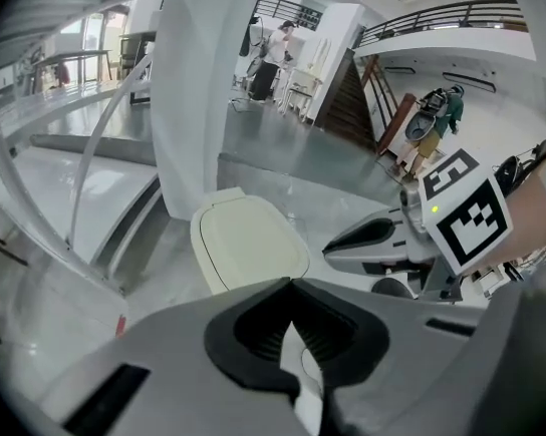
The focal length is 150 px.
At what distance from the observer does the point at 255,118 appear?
1.45 metres

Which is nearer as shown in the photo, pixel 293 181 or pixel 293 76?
pixel 293 181

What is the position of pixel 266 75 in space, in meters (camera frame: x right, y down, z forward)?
(-0.199, -2.656, 2.155)

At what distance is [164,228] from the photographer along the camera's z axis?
0.72 m

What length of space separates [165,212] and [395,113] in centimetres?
358.1

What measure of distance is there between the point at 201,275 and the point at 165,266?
177 mm

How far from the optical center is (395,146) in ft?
10.36

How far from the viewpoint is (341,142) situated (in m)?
1.92

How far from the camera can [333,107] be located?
7.552 ft

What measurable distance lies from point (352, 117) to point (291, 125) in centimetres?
173.6

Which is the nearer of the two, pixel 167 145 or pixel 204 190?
pixel 167 145

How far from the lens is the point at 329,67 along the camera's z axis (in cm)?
146.3

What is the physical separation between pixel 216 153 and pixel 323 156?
34.78 inches

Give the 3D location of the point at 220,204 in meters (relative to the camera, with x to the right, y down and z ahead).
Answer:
(-0.129, -0.031, 0.362)

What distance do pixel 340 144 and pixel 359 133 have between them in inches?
43.73

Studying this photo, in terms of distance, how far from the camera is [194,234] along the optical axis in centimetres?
30.6

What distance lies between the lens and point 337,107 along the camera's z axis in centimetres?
233.1

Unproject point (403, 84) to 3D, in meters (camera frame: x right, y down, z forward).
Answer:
(3.708, -3.856, 2.417)

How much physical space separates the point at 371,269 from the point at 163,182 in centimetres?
78.0

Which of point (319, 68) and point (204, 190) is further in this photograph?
point (319, 68)

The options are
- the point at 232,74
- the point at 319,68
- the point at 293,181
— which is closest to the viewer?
the point at 232,74

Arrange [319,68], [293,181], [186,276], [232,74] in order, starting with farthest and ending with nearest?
[319,68] → [293,181] → [186,276] → [232,74]

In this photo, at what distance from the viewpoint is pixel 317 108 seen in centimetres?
192.0
